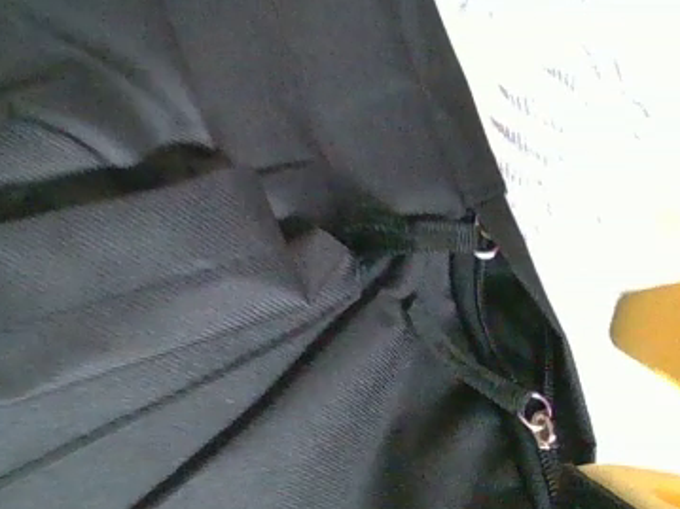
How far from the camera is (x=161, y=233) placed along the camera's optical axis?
0.603 ft

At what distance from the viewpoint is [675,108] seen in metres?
0.469

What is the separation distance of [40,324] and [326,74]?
12.4cm

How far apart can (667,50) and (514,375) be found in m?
0.316

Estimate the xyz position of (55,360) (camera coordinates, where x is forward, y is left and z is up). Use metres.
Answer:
(0.166, 0.066, -0.024)

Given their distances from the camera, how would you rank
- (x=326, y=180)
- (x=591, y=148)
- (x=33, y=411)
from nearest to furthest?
(x=33, y=411) → (x=326, y=180) → (x=591, y=148)

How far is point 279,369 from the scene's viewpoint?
0.726ft

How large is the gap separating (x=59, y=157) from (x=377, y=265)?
10.6 cm

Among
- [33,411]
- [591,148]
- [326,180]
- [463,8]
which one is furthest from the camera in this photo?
[591,148]

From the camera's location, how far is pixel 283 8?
234 millimetres

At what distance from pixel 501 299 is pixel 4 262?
0.161 metres

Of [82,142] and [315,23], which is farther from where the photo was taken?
[315,23]

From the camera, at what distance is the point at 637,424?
41.8 centimetres

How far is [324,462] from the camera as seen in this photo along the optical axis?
8.75 inches

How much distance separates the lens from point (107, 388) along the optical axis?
0.182 meters

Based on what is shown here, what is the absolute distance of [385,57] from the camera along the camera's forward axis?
24.9 cm

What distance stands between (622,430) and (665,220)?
0.127 metres

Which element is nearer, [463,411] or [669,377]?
[669,377]

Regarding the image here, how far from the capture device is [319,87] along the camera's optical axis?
0.782ft

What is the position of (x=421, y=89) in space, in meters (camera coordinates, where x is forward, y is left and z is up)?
(0.252, -0.027, 0.056)

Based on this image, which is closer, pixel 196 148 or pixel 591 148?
pixel 196 148

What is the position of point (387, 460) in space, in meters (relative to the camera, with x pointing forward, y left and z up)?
(0.232, -0.014, -0.063)

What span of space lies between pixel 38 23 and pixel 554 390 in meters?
0.190
